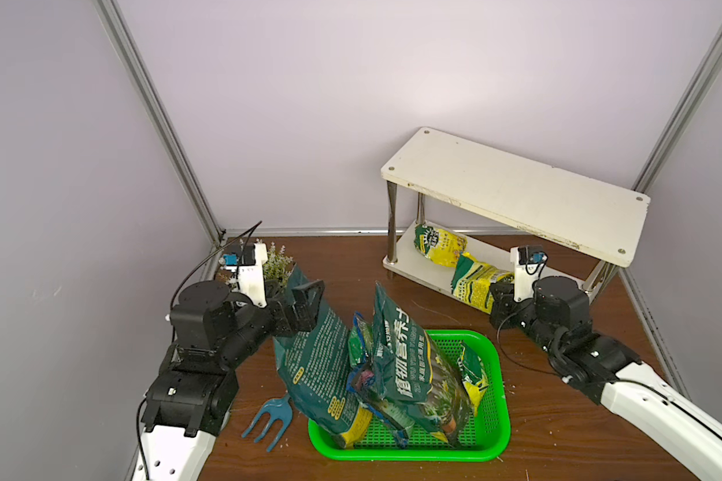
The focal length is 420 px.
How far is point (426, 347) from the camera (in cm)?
77.5
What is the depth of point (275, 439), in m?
0.858
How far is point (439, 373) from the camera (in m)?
0.764
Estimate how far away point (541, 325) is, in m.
0.603
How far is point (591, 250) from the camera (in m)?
0.724
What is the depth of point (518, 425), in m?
0.870
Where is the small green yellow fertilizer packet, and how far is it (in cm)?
(473, 369), 84.9 cm
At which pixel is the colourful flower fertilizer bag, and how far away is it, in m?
(361, 347), 0.782 m
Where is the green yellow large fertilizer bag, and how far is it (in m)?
(410, 367), 0.726 m
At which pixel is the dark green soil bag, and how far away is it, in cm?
(315, 363), 72.6 cm
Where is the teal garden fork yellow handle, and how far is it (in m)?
(273, 409), 0.890 m
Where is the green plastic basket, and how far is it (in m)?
(377, 440), 0.854 m
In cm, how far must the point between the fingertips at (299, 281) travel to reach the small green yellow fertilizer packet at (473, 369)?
39.9
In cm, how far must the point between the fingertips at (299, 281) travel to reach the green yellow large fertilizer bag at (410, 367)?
24.0
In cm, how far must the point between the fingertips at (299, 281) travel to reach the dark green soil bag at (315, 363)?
14.8
